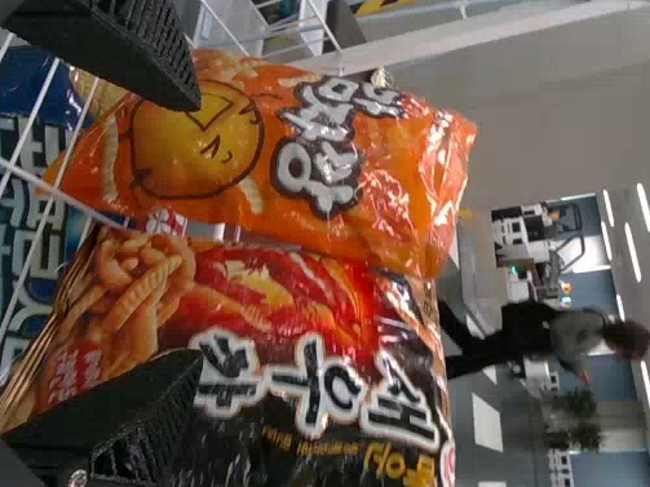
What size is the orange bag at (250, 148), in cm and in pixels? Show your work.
True size ≈ 21.7 cm
Endpoints: (101, 118), (461, 192)
Size in pixels = √((461 - 101)² + (192 - 118)²) = 368 px
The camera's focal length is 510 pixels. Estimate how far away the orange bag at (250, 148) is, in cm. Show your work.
Depth = focal length × true size / size in pixels = 510 × 21.7 / 368 = 30.1 cm
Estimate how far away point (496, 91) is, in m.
1.789
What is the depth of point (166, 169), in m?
0.277
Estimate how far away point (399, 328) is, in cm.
26.4
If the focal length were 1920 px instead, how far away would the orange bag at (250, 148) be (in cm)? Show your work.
Depth = focal length × true size / size in pixels = 1920 × 21.7 / 368 = 113.2 cm
